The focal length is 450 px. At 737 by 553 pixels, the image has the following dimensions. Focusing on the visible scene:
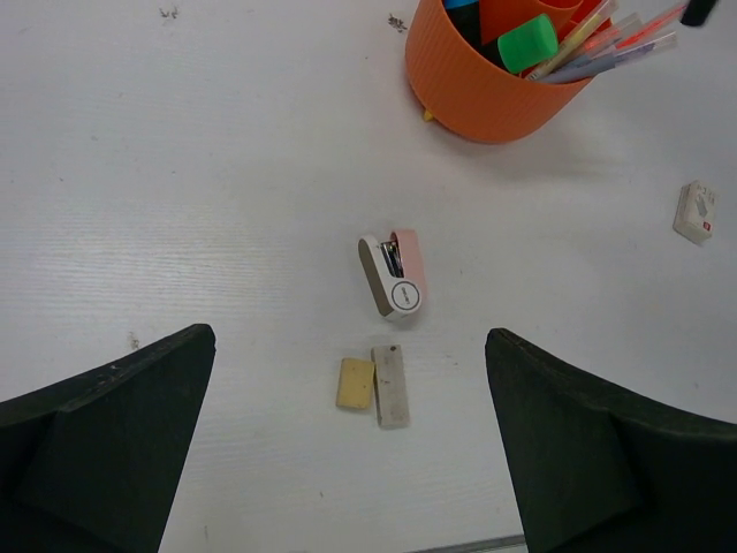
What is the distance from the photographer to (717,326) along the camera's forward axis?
1.337 feet

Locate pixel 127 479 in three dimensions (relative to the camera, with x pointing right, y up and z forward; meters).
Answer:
(-0.051, -0.043, 0.096)

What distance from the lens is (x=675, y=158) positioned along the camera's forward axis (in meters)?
0.455

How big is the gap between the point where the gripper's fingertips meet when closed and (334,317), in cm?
17.4

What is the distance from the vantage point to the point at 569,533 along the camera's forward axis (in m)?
0.089

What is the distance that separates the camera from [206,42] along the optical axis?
360mm

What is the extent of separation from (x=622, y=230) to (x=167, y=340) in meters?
0.414

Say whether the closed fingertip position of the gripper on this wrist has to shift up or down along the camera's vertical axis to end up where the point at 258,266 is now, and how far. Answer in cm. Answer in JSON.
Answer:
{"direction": "up", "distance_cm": 2.9}

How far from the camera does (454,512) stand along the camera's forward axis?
305 mm

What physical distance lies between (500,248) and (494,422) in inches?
5.48

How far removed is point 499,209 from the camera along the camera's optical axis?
1.259 feet

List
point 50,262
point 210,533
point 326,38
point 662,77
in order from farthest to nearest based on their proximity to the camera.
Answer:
point 662,77 → point 326,38 → point 50,262 → point 210,533

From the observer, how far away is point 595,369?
0.363 meters

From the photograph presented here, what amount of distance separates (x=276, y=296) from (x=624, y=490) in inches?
10.54

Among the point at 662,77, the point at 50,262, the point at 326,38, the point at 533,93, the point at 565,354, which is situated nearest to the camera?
the point at 50,262

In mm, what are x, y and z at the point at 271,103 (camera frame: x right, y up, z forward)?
(-74, 144, 359)

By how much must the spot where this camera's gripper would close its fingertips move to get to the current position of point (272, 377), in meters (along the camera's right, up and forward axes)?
(-0.056, -0.046, 0.152)

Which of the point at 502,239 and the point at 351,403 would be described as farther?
the point at 502,239

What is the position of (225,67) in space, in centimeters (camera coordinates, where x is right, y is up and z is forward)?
(-11.1, 17.3, 35.8)

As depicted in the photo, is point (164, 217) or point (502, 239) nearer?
point (164, 217)

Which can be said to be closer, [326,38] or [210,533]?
[210,533]

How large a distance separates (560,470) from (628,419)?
0.087 ft

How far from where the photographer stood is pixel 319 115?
1.203ft

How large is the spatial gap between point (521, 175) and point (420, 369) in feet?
0.656

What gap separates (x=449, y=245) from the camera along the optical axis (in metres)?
0.362

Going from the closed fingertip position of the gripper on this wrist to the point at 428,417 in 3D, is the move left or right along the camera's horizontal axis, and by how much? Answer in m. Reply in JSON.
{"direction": "right", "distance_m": 0.052}

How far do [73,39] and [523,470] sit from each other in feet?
1.345
